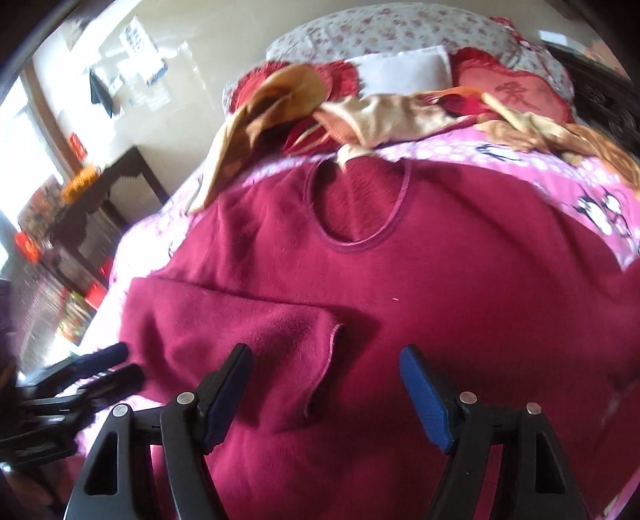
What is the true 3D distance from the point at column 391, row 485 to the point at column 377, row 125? about 31.9 cm
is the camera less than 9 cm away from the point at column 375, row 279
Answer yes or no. no
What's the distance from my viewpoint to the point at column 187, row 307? about 18.8 cm
